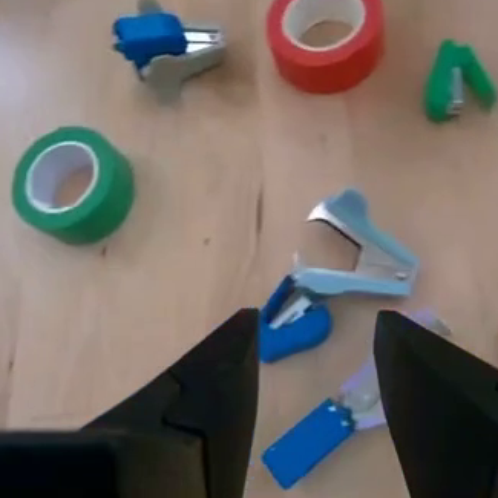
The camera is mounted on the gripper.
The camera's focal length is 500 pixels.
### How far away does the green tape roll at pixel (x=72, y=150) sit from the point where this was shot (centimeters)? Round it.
27

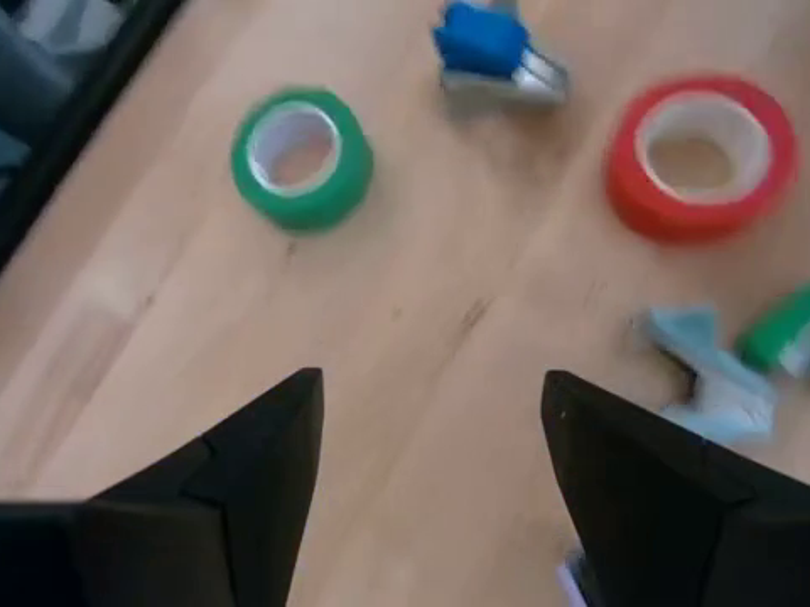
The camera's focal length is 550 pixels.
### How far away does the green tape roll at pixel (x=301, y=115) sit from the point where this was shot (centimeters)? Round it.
24

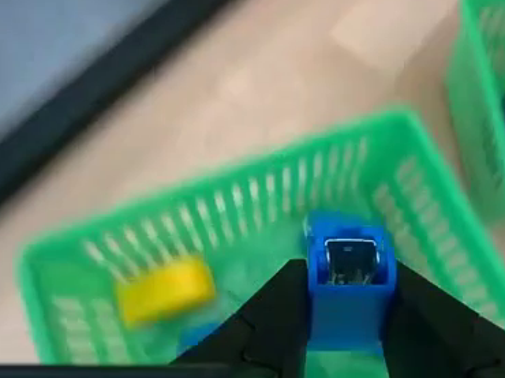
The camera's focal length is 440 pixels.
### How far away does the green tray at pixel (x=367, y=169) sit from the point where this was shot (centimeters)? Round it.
20

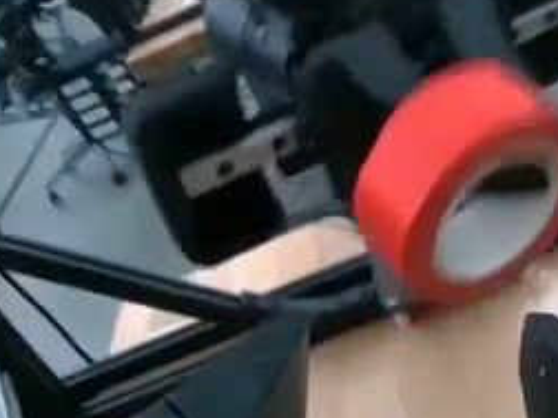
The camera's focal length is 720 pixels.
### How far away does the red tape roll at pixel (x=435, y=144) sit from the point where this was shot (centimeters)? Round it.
18

